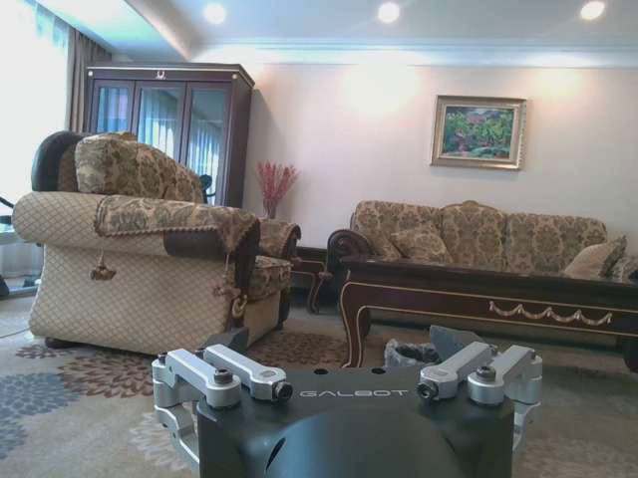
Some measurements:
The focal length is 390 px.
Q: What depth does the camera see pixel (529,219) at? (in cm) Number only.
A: 310.6
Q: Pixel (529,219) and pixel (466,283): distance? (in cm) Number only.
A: 194.5
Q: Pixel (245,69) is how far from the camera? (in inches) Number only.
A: 148.6
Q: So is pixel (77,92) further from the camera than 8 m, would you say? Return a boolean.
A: False
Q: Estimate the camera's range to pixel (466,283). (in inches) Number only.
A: 60.6
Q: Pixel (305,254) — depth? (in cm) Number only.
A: 286.0
